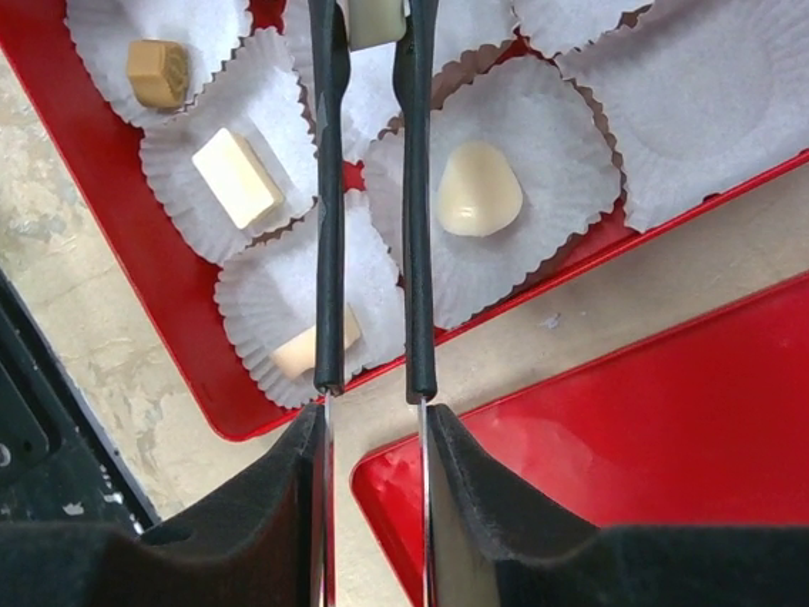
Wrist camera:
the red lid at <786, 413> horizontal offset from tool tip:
Right 5.9 inches.
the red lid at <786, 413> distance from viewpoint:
8.9 inches.
